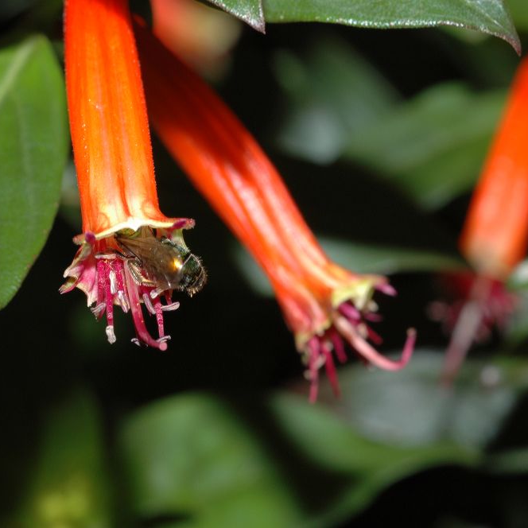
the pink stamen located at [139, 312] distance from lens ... 105 millimeters
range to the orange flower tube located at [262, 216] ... 107 millimeters
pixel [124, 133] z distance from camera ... 96 millimeters
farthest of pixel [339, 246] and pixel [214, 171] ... pixel [339, 246]
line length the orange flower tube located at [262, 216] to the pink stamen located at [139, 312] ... 12 millimeters
